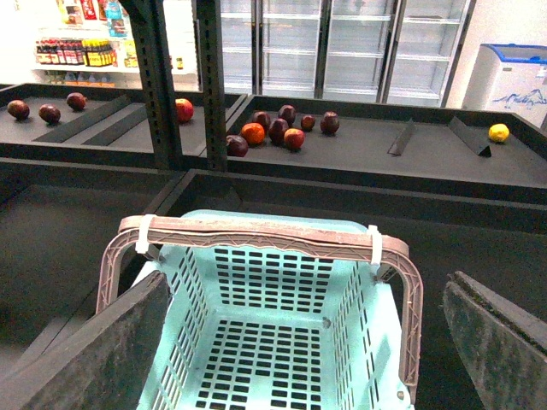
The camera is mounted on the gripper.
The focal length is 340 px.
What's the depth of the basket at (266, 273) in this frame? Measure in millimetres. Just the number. 551
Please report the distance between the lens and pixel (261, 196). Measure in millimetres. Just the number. 901
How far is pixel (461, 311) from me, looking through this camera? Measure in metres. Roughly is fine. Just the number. 0.09
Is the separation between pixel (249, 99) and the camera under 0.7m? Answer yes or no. no
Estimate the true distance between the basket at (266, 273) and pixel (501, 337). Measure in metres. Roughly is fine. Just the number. 0.48
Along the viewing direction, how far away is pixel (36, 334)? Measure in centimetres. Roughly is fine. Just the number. 55
